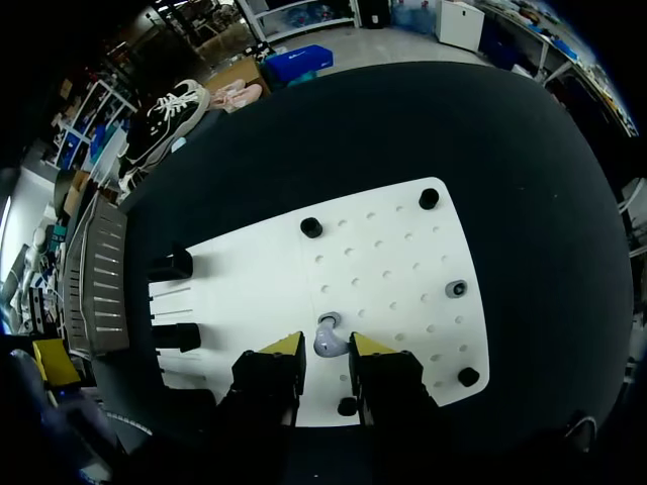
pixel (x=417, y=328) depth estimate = 4.6 in
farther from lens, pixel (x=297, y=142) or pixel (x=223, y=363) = pixel (x=297, y=142)
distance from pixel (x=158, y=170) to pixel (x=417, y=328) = 15.1 in
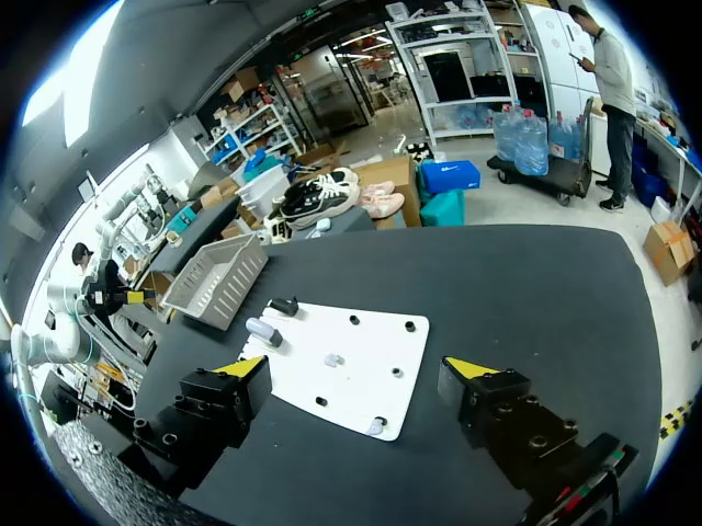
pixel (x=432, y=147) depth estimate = 98.5 in
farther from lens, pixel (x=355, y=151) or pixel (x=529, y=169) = pixel (x=355, y=151)
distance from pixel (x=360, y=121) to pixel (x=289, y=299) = 196.2 in
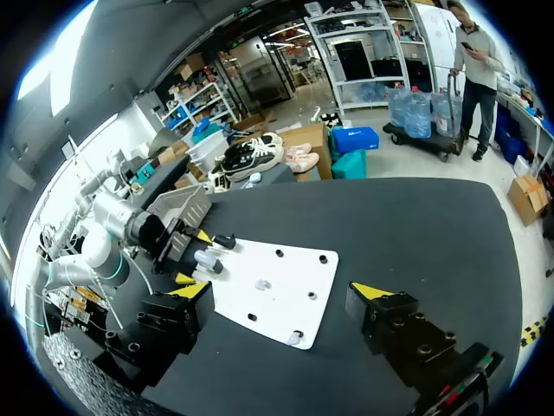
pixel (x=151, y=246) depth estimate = 12.0 in
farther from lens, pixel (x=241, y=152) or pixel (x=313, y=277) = pixel (x=241, y=152)
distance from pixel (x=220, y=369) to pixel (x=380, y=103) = 127.9 in
